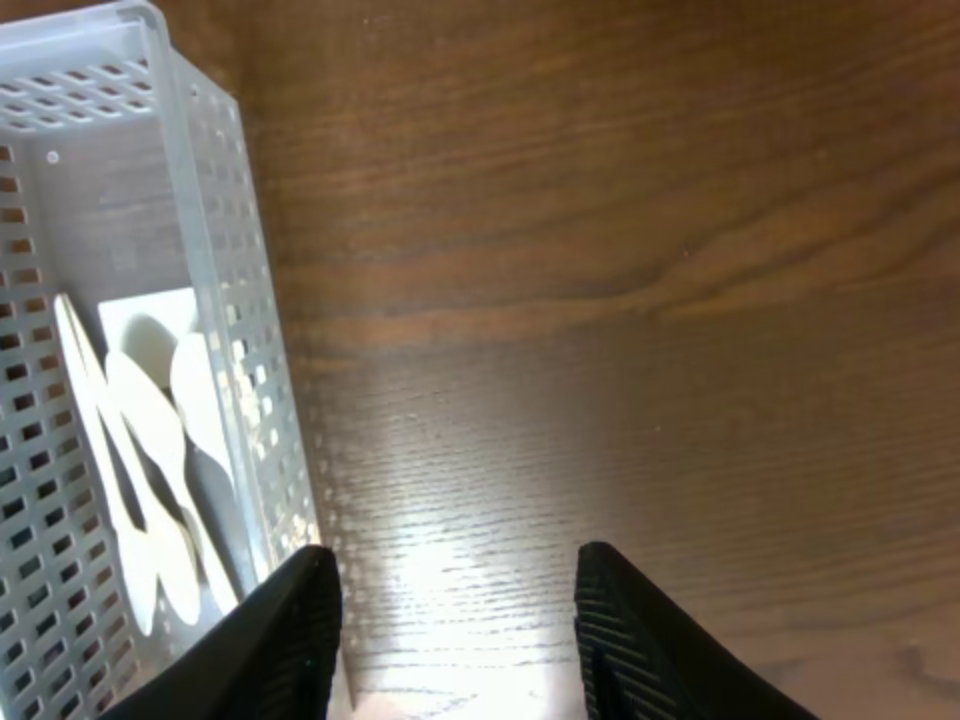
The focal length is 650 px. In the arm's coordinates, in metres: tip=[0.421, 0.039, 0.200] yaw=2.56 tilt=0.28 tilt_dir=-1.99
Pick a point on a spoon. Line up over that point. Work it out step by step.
Spoon: at (147, 409)
Spot straight below the gripper: (469, 365)
Offset right in the image ~ -0.150 m
Offset up in the image ~ -0.021 m
Image right, in the arm's axes = (cos(yaw), sin(yaw)) = (cos(2.56), sin(2.56)) = (-0.836, 0.549)
Image up, in the arm's axes = (-sin(yaw), cos(yaw)) = (-0.549, -0.836)
Move = offset right * image right + offset up * image up = -0.150 * (-0.836, 0.549) + (-0.021) * (-0.549, -0.836) = (0.137, -0.065) m
Target = tip + move = (0.421, 0.039) + (0.137, -0.065) = (0.558, -0.026) m
Length of the move = sqrt(0.137**2 + (-0.065)**2) = 0.152 m
Lined up already (within 0.02 m)? 0.152 >= 0.02, so no
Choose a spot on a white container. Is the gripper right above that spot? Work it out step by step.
White container: at (33, 141)
Spot straight below the gripper: (469, 365)
Offset right in the image ~ -0.199 m
Offset up in the image ~ 0.100 m
Image right, in the arm's axes = (cos(yaw), sin(yaw)) = (cos(2.56), sin(2.56)) = (-0.836, 0.549)
Image up, in the arm's axes = (-sin(yaw), cos(yaw)) = (-0.549, -0.836)
Move = offset right * image right + offset up * image up = -0.199 * (-0.836, 0.549) + 0.100 * (-0.549, -0.836) = (0.111, -0.193) m
Target = tip + move = (0.421, 0.039) + (0.111, -0.193) = (0.532, -0.154) m
Length of the move = sqrt(0.111**2 + (-0.193)**2) = 0.223 m
Lined up (within 0.02 m)? 0.223 >= 0.02, so no
